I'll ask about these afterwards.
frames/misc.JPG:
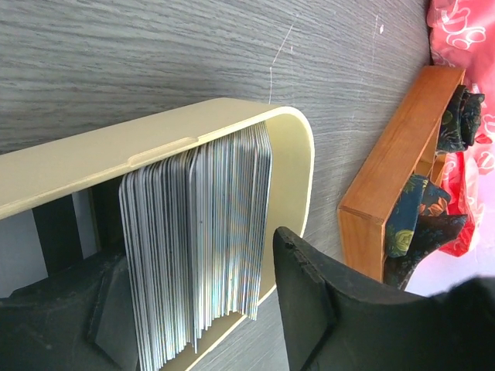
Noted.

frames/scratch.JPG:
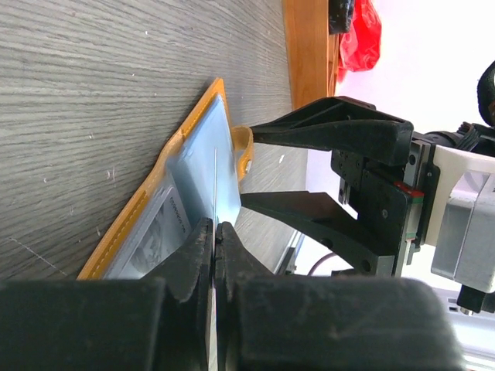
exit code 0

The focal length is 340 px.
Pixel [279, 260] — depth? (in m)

Close to 0.497 m.

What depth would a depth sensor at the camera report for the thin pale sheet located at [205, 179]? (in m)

It's roughly 0.182 m from the lens.

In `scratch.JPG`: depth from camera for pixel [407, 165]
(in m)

That's 0.198 m.

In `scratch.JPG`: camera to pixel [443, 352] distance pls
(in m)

0.031 m or so.

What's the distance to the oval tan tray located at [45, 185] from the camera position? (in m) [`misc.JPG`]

0.073 m.

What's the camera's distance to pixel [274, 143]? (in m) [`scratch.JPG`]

That's 0.236 m.

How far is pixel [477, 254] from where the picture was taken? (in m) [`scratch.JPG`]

It's about 0.146 m away.

